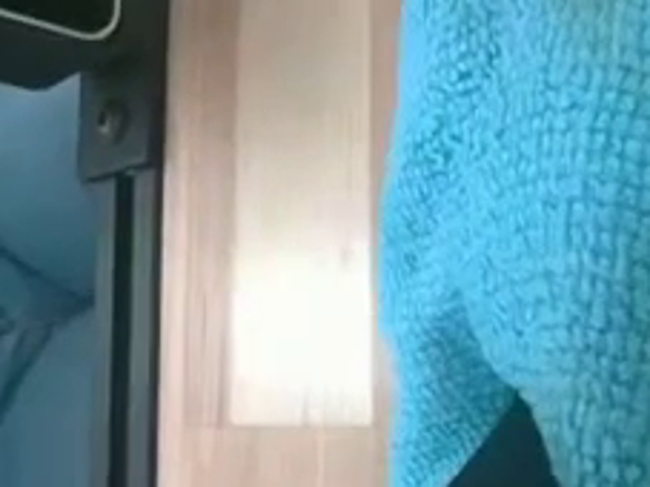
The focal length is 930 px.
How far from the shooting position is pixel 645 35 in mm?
89

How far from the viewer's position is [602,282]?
0.270ft

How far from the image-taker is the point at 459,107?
11.0 cm

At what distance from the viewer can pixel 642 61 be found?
0.289 ft

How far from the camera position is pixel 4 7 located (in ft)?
0.654

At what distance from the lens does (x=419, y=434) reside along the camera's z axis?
11.0 centimetres

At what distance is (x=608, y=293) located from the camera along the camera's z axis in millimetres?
82

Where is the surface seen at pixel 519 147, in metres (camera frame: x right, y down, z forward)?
(0.021, -0.010, 0.096)

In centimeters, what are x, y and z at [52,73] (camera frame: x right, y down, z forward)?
(-5.7, -3.7, 21.4)

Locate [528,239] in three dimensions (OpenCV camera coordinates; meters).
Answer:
(0.020, 0.000, 0.090)

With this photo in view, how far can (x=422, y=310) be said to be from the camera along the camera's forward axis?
109 mm

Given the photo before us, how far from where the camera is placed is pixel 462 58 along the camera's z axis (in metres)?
0.110
